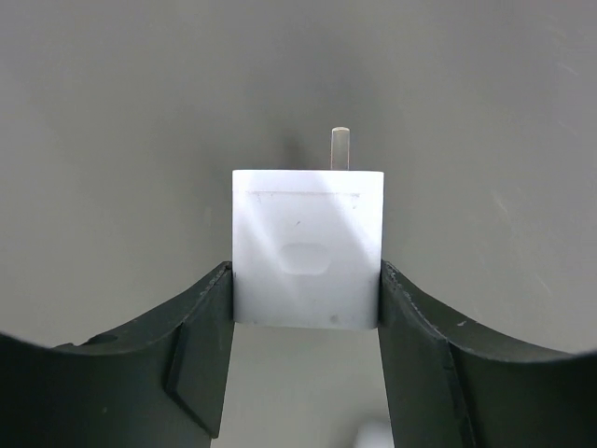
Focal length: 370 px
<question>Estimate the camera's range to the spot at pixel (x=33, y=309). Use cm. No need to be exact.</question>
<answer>21 cm</answer>
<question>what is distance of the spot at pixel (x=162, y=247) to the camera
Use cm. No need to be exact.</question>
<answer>20 cm</answer>
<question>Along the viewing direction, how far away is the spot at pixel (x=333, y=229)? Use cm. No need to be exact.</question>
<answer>12 cm</answer>
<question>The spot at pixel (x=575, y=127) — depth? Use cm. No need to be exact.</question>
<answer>18 cm</answer>
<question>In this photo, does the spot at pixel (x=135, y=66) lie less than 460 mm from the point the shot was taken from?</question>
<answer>yes</answer>
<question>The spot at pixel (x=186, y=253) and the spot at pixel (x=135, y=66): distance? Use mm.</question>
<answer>102 mm</answer>
